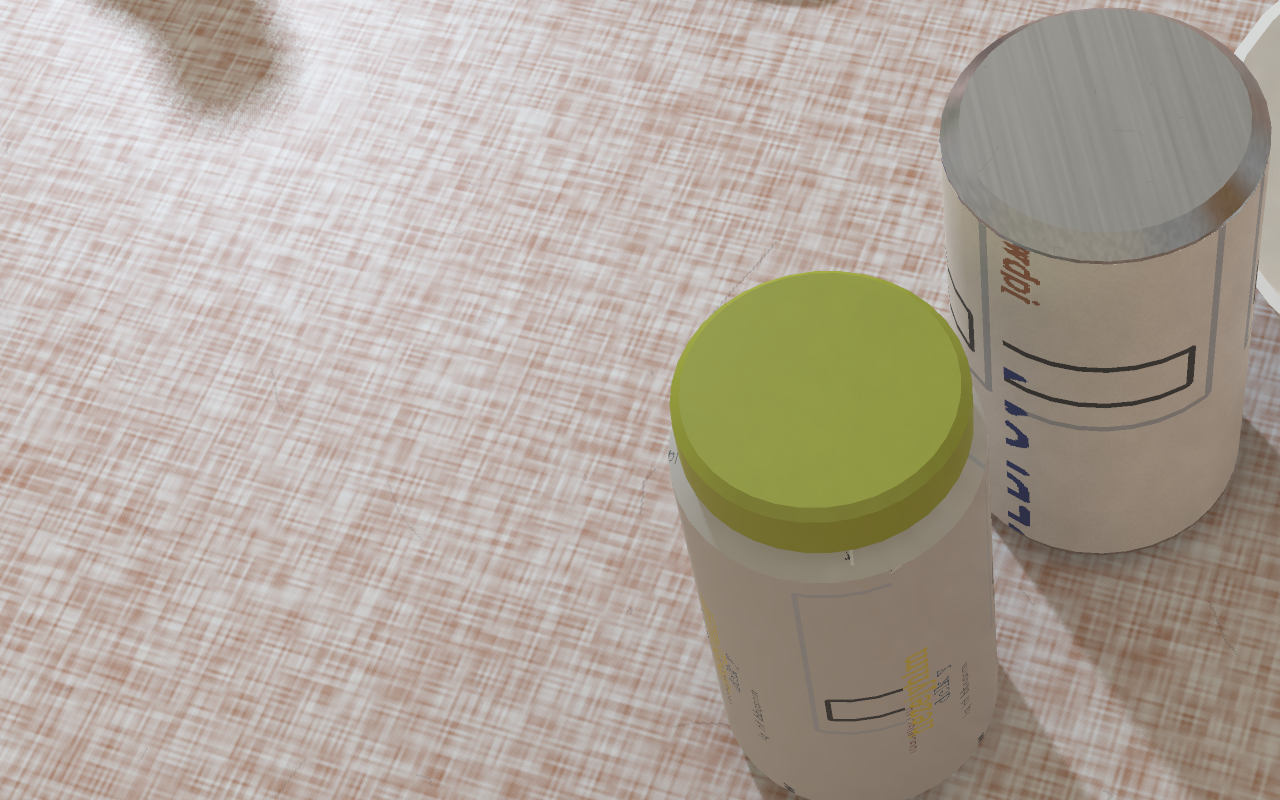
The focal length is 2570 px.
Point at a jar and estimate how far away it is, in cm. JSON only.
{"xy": [839, 532], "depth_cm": 47.4}
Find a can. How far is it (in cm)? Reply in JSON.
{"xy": [1105, 269], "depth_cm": 50.4}
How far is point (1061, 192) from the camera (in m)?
0.508
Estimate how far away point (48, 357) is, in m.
0.675
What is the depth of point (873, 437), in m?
0.477
